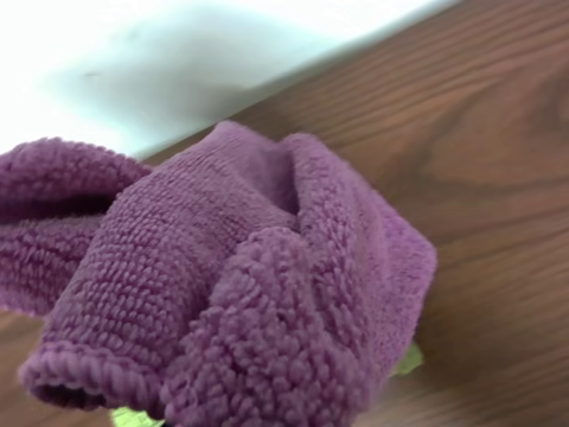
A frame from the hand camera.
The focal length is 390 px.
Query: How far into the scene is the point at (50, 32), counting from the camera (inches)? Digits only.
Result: 8.4
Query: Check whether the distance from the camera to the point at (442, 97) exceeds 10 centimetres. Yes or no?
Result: yes
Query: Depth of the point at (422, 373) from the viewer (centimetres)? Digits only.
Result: 21.2
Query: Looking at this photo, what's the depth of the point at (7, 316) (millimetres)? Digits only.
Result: 267
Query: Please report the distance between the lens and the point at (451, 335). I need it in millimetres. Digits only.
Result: 215
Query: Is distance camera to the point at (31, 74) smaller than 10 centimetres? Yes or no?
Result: no
